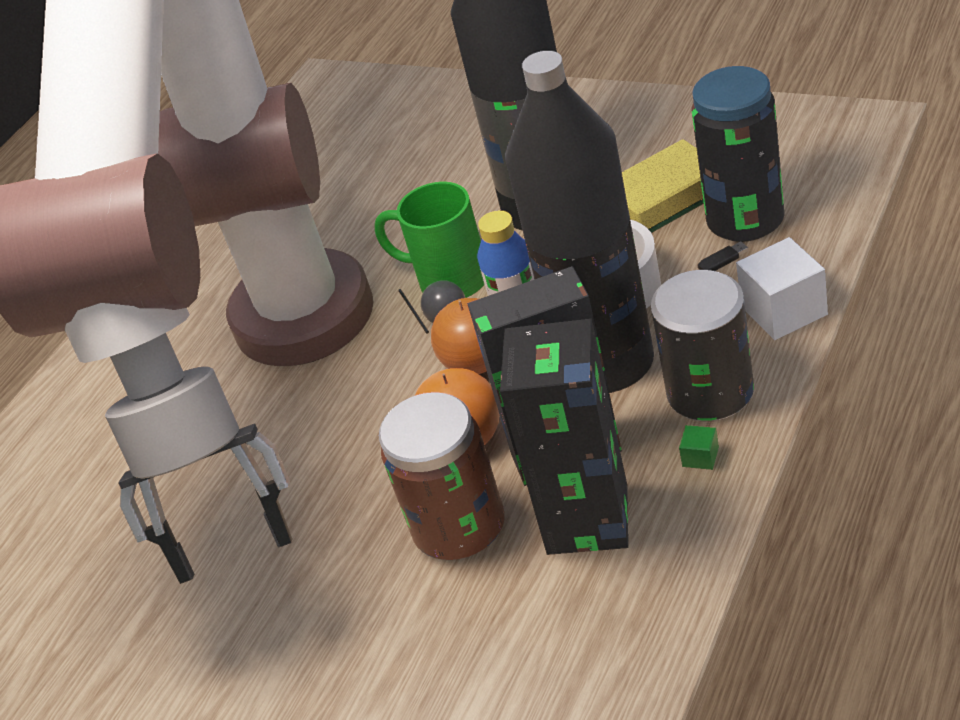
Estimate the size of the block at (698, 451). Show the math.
Real size: about 3.2 cm
Endpoints: (697, 467), (700, 427)
Size in the image = sqrt((700 - 697)^2 + (467 - 427)^2) = 40 px
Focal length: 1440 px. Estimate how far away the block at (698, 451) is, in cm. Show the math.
Distance = focal length * real size / size in the image = 1440 * 3.2 / 40 = 115.2 cm
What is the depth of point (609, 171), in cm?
110.9
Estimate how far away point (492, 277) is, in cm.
128.7
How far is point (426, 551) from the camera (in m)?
1.149
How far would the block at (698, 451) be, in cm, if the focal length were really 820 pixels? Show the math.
Distance = focal length * real size / size in the image = 820 * 3.2 / 40 = 65.6 cm
